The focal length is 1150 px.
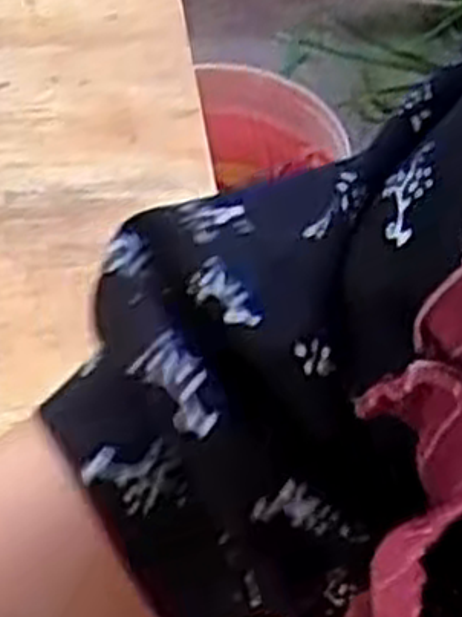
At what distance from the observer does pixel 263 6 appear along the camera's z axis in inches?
60.80

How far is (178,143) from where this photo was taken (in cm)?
57.4

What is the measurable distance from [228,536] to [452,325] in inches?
4.21

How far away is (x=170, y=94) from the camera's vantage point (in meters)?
0.60

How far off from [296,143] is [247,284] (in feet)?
2.84

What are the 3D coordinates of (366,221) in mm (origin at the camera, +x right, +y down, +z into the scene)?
(34, -22, 297)

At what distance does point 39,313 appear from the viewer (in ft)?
1.62

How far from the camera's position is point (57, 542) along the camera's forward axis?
11.99 inches

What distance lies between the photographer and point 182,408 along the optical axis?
0.30 m

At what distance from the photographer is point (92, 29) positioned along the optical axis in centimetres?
62.0

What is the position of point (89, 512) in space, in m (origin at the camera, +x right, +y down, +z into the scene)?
(-0.038, 0.055, 0.307)

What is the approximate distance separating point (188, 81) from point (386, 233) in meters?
0.34

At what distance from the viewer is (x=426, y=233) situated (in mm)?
276

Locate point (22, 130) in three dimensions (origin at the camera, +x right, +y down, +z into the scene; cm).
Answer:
(-10.4, -8.8, 56.7)

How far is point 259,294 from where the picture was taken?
0.33 meters
